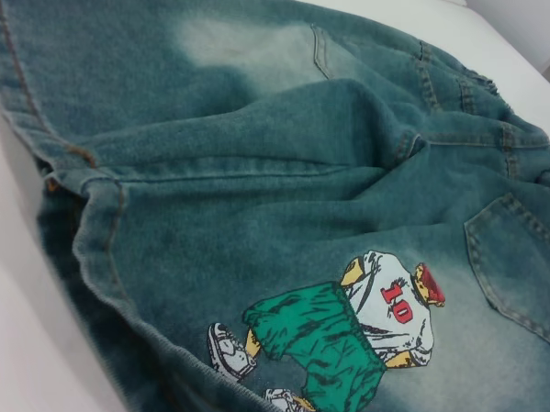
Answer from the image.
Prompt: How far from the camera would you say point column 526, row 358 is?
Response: About 12.5 in.

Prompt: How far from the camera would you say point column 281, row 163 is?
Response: About 11.8 in.

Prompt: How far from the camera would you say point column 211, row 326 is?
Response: About 8.5 in.

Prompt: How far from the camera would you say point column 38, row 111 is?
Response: About 9.6 in.

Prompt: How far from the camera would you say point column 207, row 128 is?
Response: About 10.0 in.

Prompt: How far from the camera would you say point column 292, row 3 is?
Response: About 18.0 in.

